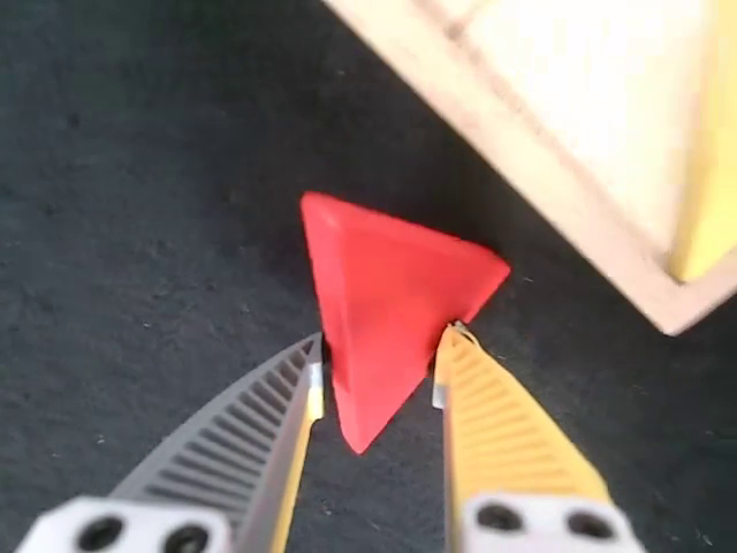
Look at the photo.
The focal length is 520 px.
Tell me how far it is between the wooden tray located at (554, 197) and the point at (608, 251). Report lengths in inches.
~0.8 inches
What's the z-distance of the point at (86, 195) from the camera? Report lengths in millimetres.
120 millimetres or so.
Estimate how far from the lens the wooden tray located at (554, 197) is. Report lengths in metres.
The wooden tray located at (554, 197) sits about 0.116 metres away.
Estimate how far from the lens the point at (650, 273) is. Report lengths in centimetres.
Close to 12.3 centimetres.
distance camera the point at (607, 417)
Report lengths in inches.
Depth: 5.8 inches.
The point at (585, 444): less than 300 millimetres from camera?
yep
